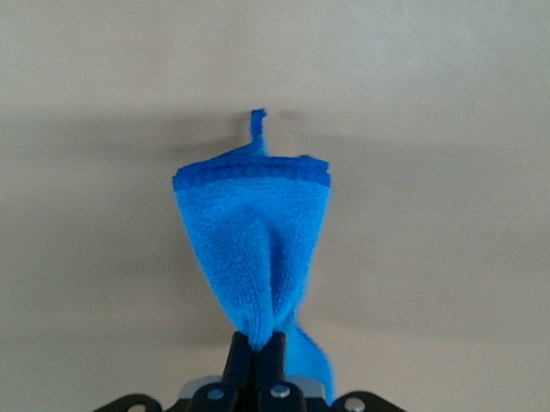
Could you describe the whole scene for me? A black gripper at the bottom of the view is pinching a bright blue cloth, which fans out above the jaws and has a darker stitched edge. Behind it is a plain, pale beige surface with soft shadows. Nothing else is in view.
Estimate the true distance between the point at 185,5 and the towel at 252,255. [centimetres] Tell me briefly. Straight line: 20.2 cm.
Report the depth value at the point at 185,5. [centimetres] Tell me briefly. About 28.1 cm from the camera.
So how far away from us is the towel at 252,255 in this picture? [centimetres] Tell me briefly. It's roughly 14.8 cm from the lens.
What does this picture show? It shows a blue cloth held in the jaws of a black gripper against a plain beige background.
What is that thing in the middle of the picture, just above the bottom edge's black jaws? It is a blue cloth that looks like a small towel.
